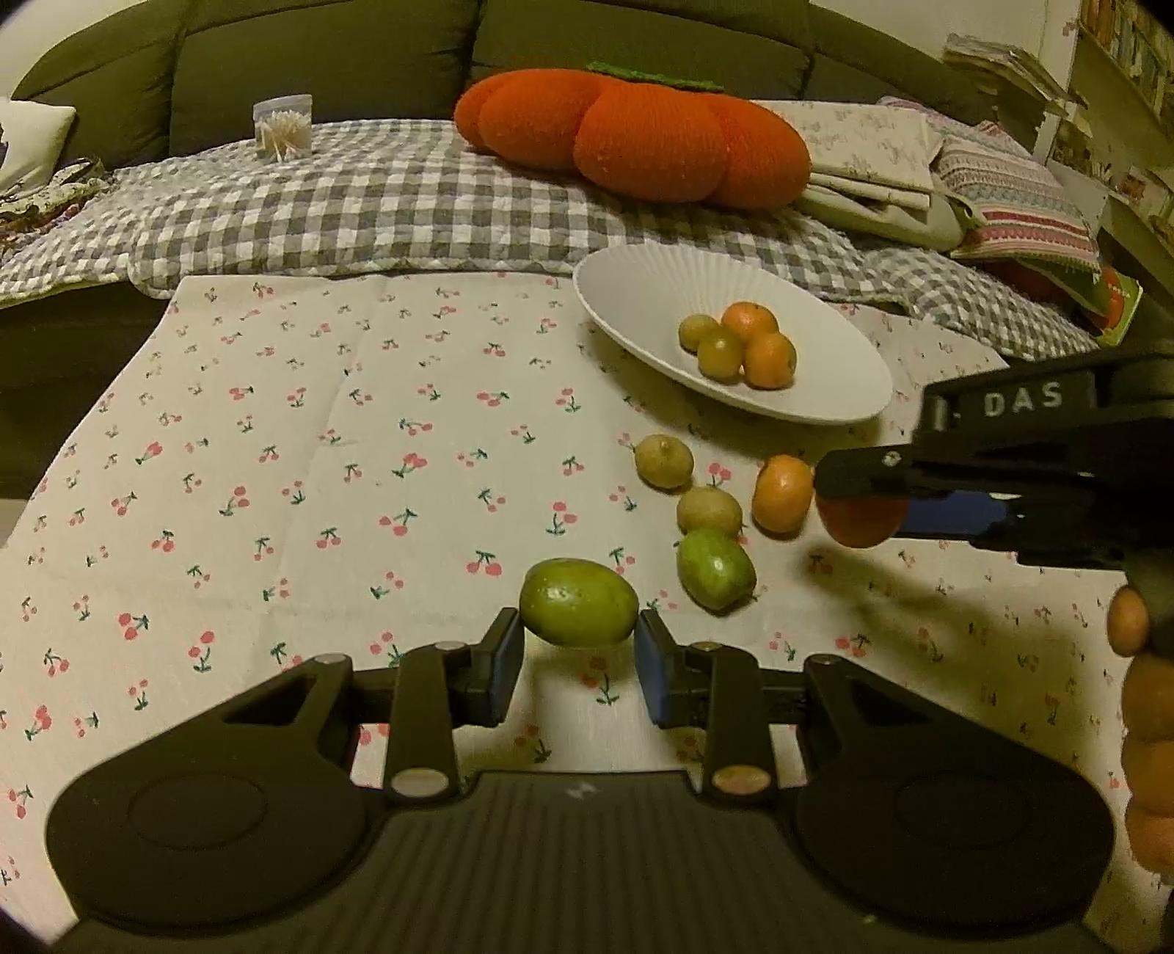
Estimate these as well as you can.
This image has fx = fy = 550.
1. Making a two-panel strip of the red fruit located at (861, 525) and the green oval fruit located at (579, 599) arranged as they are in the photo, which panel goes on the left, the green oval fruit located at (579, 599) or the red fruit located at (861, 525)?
the green oval fruit
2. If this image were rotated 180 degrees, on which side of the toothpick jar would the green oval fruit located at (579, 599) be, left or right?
left
